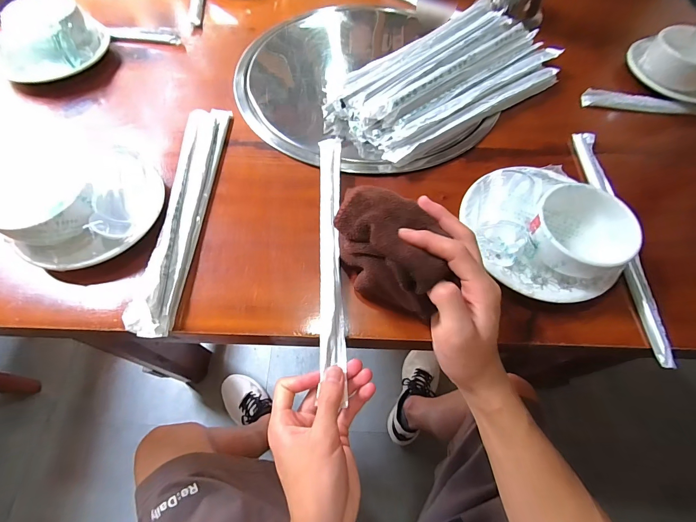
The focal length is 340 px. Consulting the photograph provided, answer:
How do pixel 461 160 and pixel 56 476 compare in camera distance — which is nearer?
pixel 461 160

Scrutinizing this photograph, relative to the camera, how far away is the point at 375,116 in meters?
0.412

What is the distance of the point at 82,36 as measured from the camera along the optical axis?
19.15 inches

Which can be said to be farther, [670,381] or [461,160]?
[670,381]

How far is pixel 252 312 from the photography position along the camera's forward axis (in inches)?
13.22

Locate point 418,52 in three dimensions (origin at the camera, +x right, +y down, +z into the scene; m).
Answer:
(0.098, -0.288, 0.468)

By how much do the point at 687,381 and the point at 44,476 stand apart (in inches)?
70.91

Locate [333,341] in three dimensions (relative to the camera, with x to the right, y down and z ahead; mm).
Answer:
(-13, 75, 313)

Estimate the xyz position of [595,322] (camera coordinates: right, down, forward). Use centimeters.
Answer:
(24.1, 6.0, 33.0)

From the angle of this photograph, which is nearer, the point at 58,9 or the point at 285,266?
the point at 285,266

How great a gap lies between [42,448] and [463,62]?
4.285ft

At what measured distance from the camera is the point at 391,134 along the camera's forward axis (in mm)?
420

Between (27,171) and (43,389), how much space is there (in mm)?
852

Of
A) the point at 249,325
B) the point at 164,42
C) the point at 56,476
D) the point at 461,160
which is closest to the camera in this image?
the point at 249,325

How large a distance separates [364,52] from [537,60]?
9.76 inches

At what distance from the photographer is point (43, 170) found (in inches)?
16.99

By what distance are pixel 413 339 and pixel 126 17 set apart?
67.3 cm

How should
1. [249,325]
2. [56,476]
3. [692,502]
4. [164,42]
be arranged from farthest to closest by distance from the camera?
[692,502]
[56,476]
[164,42]
[249,325]

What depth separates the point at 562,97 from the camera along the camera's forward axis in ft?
1.565

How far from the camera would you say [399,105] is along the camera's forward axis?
416 millimetres

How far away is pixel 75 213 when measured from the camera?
0.326 meters

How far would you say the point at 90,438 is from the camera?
909mm

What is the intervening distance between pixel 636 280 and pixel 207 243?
44.6 centimetres
